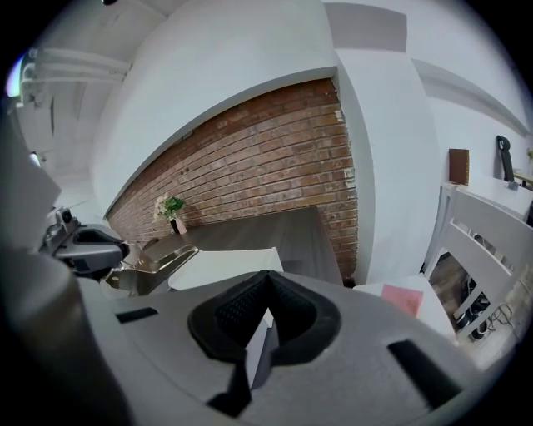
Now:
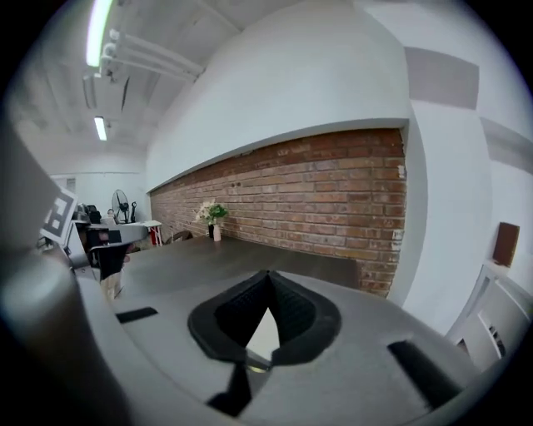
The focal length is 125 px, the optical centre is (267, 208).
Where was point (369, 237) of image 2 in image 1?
[323, 182]
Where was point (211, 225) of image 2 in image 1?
[172, 221]
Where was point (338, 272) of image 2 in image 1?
[302, 219]
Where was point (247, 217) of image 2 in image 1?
[205, 199]
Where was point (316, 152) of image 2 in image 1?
[254, 116]
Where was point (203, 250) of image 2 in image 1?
[172, 245]
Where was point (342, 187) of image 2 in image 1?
[286, 142]
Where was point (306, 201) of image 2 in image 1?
[256, 165]
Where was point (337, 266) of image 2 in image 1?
[300, 215]
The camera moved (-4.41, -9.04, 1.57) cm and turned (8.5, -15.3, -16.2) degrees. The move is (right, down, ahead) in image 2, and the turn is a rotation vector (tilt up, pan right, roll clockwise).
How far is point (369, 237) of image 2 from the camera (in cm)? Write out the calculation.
Match in image 1: (323, 182)
Lens distortion: too large to triangulate
Estimated depth ≈ 53.2 cm
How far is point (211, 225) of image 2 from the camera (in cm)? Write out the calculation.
Match in image 1: (172, 221)
Lens distortion: too large to triangulate
Estimated depth ≈ 100.5 cm
